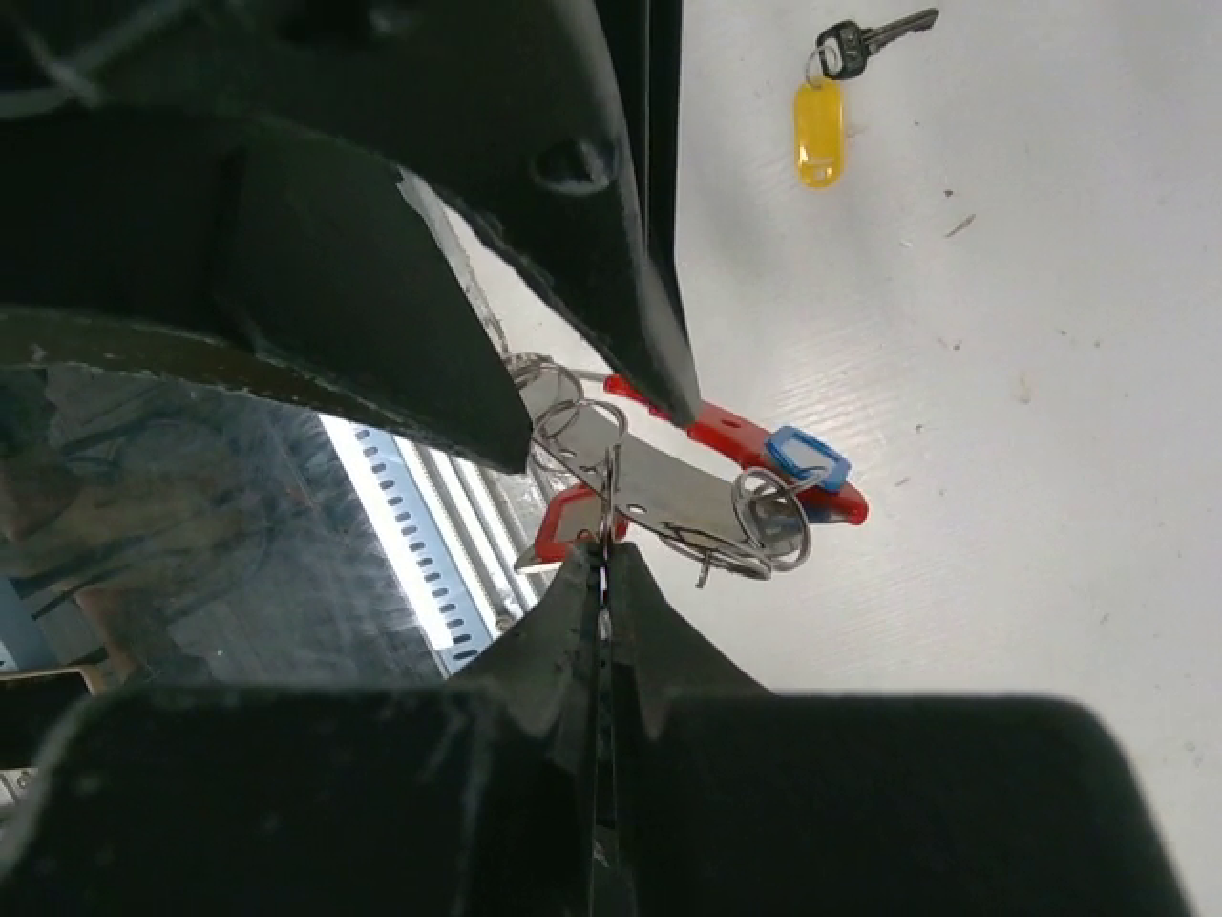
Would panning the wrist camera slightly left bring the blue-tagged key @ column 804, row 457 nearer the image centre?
No.
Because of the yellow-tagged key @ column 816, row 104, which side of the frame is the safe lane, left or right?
Left.
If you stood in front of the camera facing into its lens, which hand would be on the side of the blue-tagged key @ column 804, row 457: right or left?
Left.
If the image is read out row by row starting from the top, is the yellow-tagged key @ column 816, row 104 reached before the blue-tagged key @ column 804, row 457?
Yes.
